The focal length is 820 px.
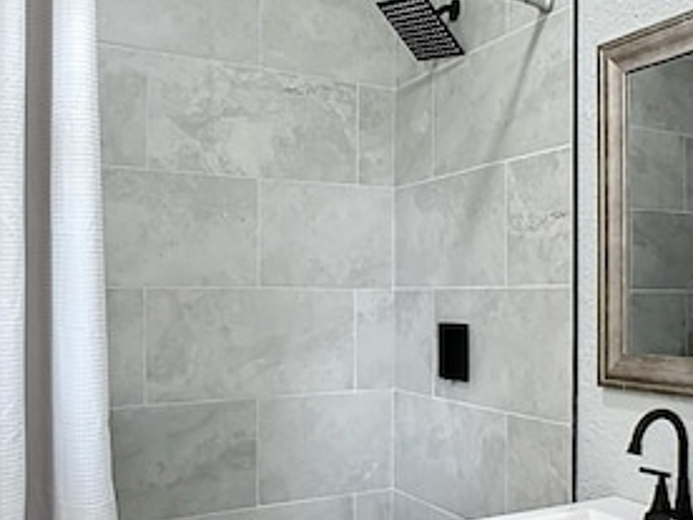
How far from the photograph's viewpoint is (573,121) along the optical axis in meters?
1.76

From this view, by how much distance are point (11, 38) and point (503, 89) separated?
42.5 inches

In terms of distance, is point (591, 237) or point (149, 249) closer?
point (591, 237)

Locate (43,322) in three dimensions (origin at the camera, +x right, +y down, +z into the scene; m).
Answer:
(-0.55, 0.12, 1.61)

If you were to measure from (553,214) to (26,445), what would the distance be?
1.16 m

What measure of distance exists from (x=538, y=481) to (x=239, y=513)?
0.88 meters

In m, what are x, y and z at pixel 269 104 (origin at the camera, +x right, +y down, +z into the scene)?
(-0.20, -0.43, 2.34)

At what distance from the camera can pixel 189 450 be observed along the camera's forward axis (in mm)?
2230

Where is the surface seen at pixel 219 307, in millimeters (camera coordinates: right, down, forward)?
(-328, 130, 2270)

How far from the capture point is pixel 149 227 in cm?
220

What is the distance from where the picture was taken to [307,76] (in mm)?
2387

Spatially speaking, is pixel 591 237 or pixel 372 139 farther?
pixel 372 139

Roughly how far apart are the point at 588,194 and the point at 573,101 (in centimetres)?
22

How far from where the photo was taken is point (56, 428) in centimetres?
150

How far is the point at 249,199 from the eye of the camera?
7.57ft

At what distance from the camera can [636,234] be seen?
1.58 m

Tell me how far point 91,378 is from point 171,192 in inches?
32.6

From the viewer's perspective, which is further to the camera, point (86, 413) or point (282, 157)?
point (282, 157)

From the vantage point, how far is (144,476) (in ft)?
7.17

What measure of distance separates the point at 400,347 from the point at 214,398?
55 cm

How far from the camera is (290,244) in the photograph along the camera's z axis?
2.35 meters
